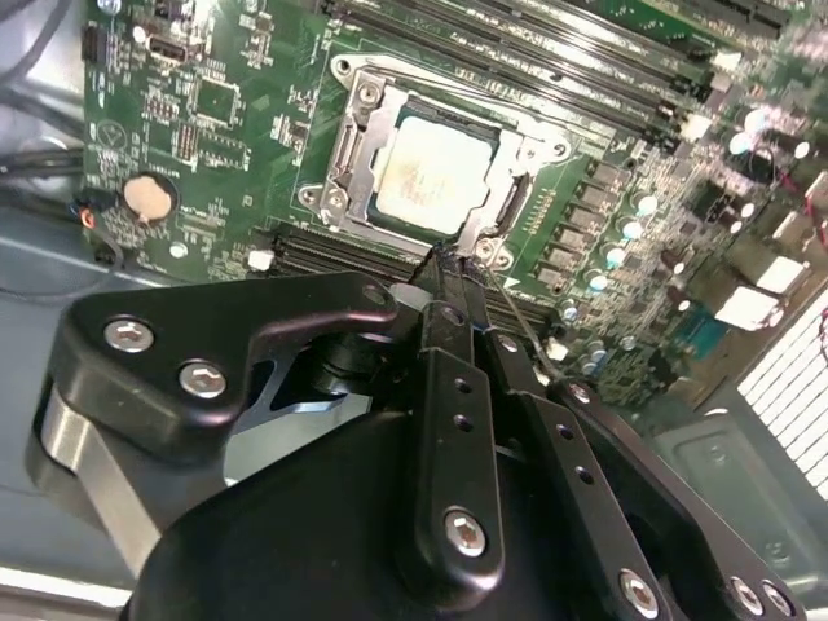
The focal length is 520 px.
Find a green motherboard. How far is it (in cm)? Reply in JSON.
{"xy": [599, 148], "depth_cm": 21.4}
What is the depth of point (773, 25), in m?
0.18
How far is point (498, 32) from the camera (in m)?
0.19
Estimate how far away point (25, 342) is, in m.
0.19
